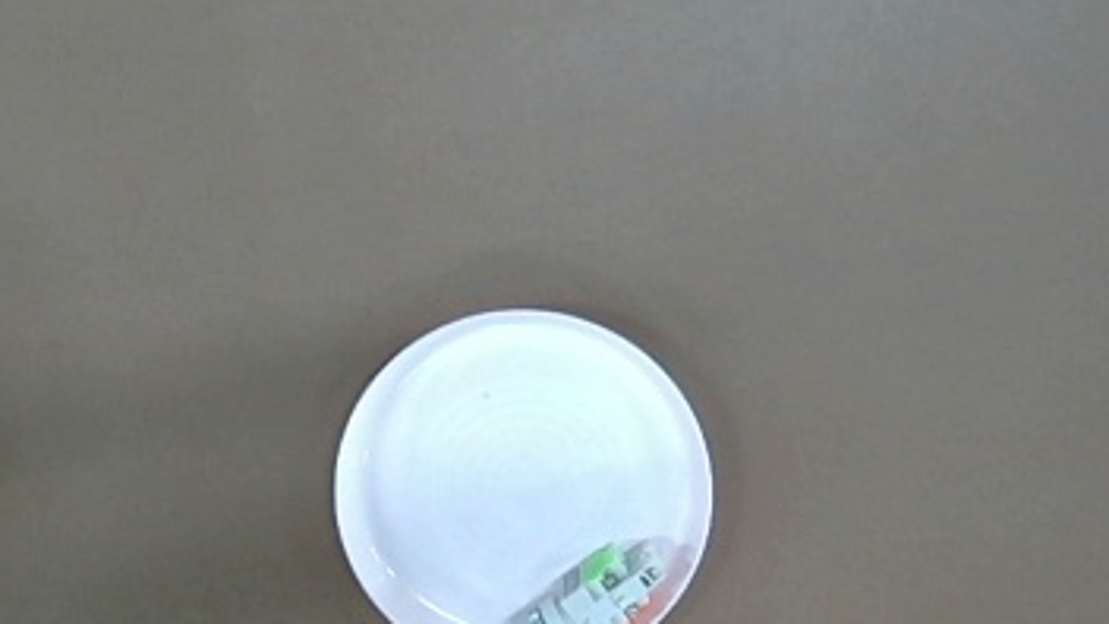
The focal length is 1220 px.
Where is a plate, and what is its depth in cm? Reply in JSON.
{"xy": [524, 442], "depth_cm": 60.8}
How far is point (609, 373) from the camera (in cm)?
60.0
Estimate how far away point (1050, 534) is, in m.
0.61
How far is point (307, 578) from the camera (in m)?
0.62
